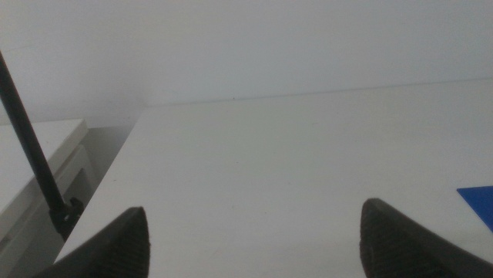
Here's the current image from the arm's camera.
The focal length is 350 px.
How far are the pincers' tips from the thin black rod located at [35, 165]?
About 40.0 cm.

